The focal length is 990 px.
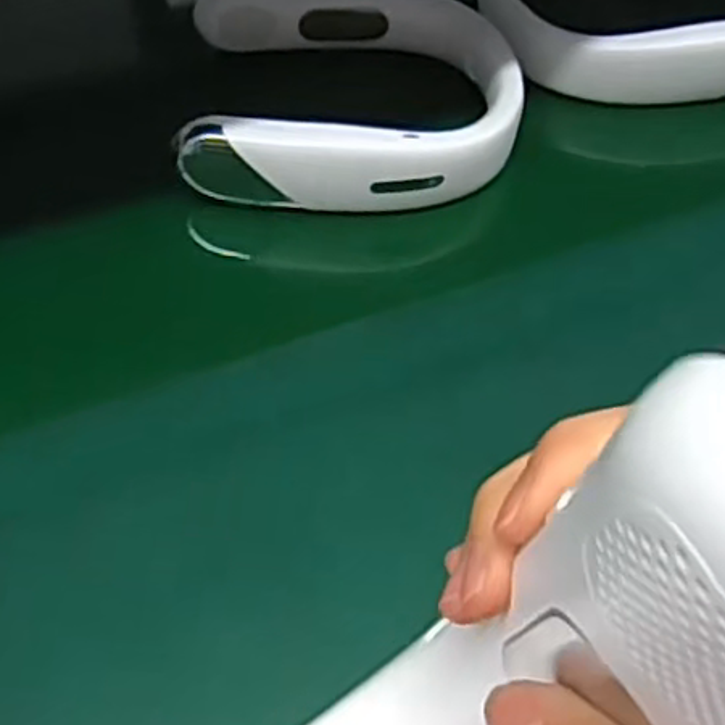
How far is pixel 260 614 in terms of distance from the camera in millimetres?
481

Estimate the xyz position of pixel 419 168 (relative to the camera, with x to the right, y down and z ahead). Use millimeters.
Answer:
(31, -108, 534)

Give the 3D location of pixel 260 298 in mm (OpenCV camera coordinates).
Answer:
(-59, -38, 559)

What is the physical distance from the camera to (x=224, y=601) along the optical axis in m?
0.484

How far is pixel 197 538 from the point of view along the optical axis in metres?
0.489

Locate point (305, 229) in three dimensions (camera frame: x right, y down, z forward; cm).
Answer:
(-3.5, -8.0, 57.9)

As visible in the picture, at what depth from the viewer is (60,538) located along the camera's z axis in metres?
0.482

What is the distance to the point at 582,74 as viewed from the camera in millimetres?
636

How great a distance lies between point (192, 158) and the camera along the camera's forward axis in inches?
20.97

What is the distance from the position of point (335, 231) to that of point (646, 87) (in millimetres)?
231

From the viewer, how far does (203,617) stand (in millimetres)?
484

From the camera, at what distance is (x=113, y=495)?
0.489m

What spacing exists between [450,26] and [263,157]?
0.178 metres

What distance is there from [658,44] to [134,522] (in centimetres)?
43.3

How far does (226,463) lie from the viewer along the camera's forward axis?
19.50 inches
